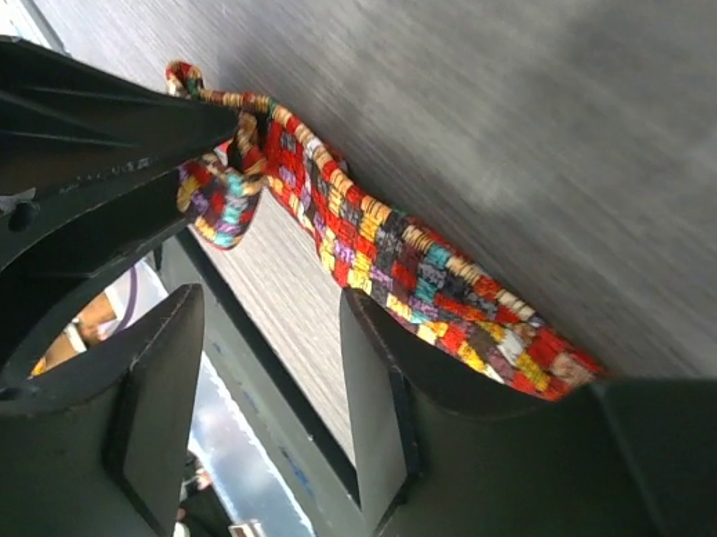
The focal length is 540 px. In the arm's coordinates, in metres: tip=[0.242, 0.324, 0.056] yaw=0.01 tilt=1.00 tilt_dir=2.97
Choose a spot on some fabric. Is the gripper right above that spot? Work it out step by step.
Fabric: pixel (380, 250)
Spot straight below the gripper: (349, 255)
Gap right in the picture: about 0.010 m
Gap up in the picture: about 0.010 m
Picture right, in the arm's axes = (cos(yaw), sin(yaw)) = (cos(0.01), sin(0.01)) = (1.000, 0.010)
Picture up, in the arm's axes = (-sin(yaw), cos(yaw)) = (-0.010, 1.000)
Move = gap right * picture right + gap up * picture up = 0.010 * (1.000, 0.010) + 0.010 * (-0.010, 1.000) = (0.010, 0.010) m
New position = tip + move = (0.242, 0.324) + (0.010, 0.010) = (0.252, 0.334) m
Length of the move = sqrt(0.010^2 + 0.010^2) = 0.014 m
Lined up (within 0.02 m)? 0.014 < 0.02, so yes
